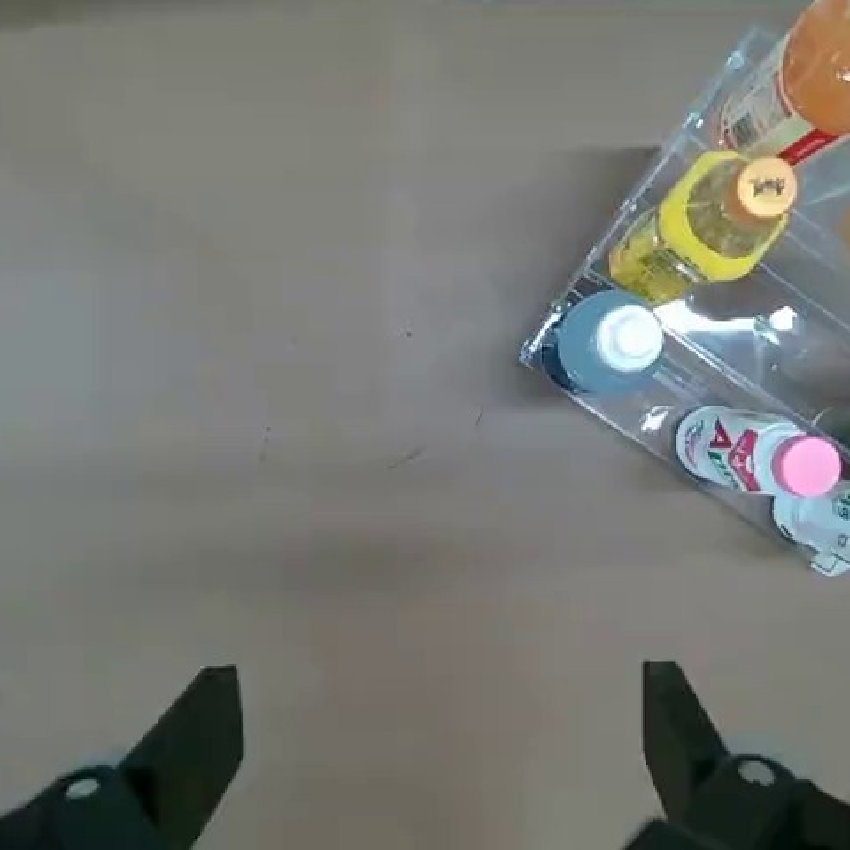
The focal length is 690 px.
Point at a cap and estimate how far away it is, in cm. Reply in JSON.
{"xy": [808, 461], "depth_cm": 43.5}
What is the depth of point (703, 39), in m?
0.608
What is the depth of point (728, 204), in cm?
32.7
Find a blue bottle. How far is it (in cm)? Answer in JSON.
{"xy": [602, 346], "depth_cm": 40.9}
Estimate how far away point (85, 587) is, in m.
0.636
